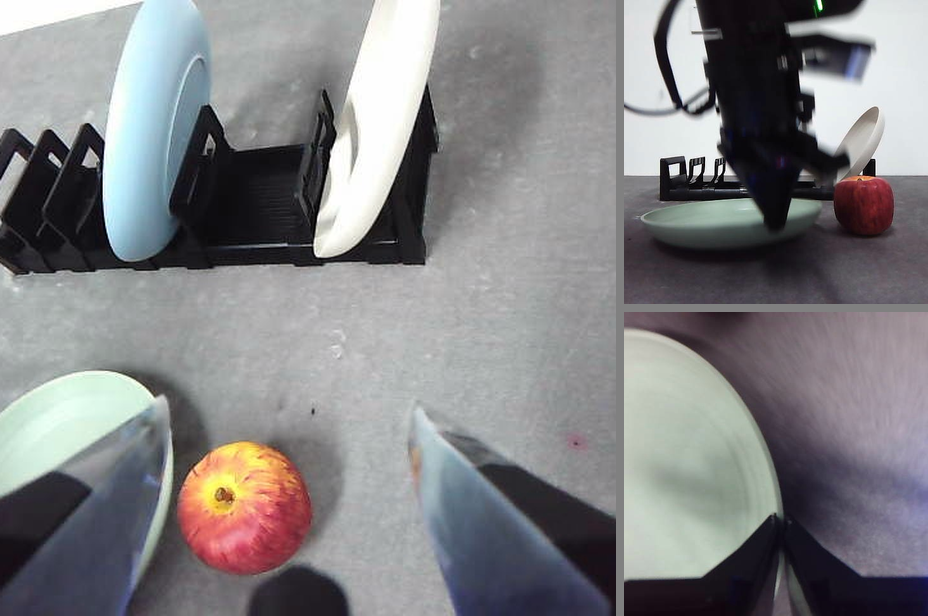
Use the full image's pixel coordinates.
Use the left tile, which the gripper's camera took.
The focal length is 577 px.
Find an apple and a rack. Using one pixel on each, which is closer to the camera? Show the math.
Apple: at (244, 506), depth ≈ 30.7 cm
Rack: at (242, 212), depth ≈ 49.3 cm
Depths: 30.7 < 49.3
Closer: apple
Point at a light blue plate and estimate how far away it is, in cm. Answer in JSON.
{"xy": [157, 122], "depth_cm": 35.4}
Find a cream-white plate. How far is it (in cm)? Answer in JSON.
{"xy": [384, 117], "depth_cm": 28.5}
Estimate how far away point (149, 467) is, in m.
0.17
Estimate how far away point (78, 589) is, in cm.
10.4
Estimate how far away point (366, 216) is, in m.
0.32
